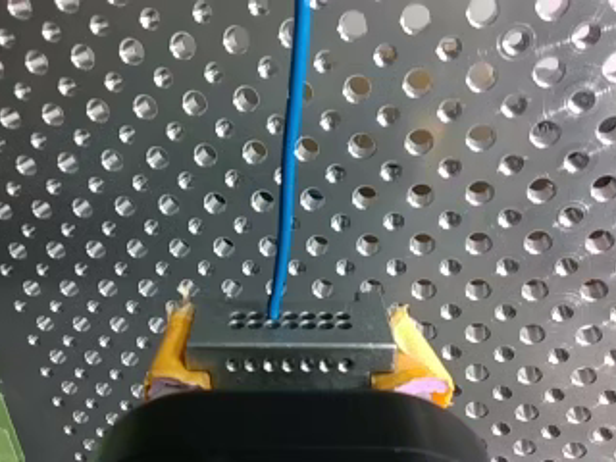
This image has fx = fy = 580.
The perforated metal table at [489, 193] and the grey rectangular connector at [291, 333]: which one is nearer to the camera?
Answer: The grey rectangular connector.
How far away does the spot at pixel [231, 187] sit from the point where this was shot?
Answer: 226 mm.
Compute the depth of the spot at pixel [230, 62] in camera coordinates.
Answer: 205 mm.
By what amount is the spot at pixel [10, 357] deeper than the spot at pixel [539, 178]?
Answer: 89 mm.
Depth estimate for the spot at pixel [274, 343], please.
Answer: 120 mm.
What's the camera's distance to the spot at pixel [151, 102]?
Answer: 218 mm.
